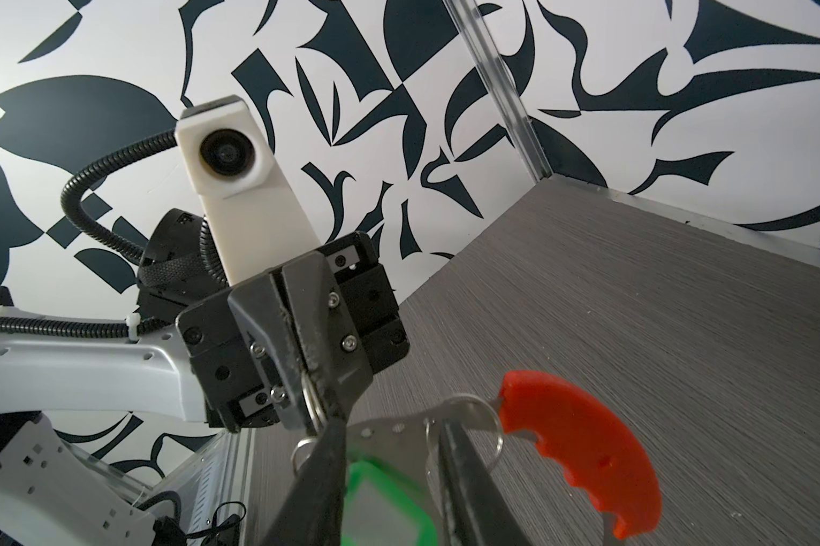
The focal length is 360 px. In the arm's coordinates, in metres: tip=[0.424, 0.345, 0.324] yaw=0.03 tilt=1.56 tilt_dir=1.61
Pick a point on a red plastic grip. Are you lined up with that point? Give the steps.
Red plastic grip: at (585, 437)
Where the gripper would land if lowered straight down: (419, 455)
Error right in the image ≈ 0.040 m
Error up in the image ≈ 0.008 m
Image right, in the arm's axes = (cos(yaw), sin(yaw)) = (cos(0.03), sin(0.03)) = (1.000, 0.030)
Image up, in the arm's axes = (-sin(yaw), cos(yaw)) = (-0.030, 1.000)
Move = error right × image right + error up × image up = 0.040 × (1.000, 0.030) + 0.008 × (-0.030, 1.000) = (0.040, 0.009) m
Goal = tip + move = (0.424, 0.345) + (0.040, 0.009) = (0.464, 0.354) m
Distance to move = √(0.040² + 0.009²) = 0.041 m
Lined up (within 0.02 m)? 0.041 ≥ 0.02, so no
